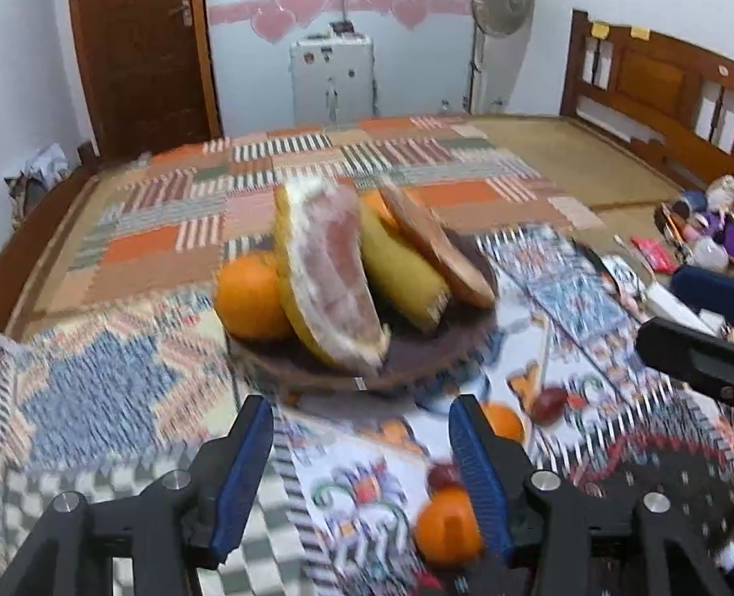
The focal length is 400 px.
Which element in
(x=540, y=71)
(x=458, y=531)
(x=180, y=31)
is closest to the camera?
(x=458, y=531)

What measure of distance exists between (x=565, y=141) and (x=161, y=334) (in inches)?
55.37

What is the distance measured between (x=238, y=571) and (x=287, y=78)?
212.3 cm

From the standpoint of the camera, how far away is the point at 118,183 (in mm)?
991

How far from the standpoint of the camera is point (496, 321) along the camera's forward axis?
27.8cm

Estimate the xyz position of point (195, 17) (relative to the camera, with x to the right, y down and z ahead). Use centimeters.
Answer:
(-81.7, -135.3, 141.5)

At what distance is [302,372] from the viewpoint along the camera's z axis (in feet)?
0.729

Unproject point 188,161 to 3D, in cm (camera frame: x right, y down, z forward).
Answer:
(-54.2, -41.8, 106.6)

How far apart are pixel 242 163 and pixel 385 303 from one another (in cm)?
89.5

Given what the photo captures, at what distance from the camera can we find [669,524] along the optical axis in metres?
0.053

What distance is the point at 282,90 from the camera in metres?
1.844

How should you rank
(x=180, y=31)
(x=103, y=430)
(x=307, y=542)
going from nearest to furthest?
1. (x=307, y=542)
2. (x=103, y=430)
3. (x=180, y=31)

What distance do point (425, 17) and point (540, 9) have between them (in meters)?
0.637

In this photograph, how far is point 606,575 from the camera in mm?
132

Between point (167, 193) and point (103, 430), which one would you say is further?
point (167, 193)

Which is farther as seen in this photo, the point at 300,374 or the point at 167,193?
the point at 167,193

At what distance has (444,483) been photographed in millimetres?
172

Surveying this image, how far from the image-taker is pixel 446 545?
0.458ft

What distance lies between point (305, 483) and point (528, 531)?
14.9 centimetres

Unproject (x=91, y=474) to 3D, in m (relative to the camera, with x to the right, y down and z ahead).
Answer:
(-0.170, 0.109, 0.183)

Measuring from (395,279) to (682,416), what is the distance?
224mm

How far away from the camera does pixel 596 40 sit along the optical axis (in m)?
1.142

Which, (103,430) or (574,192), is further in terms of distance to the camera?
(574,192)
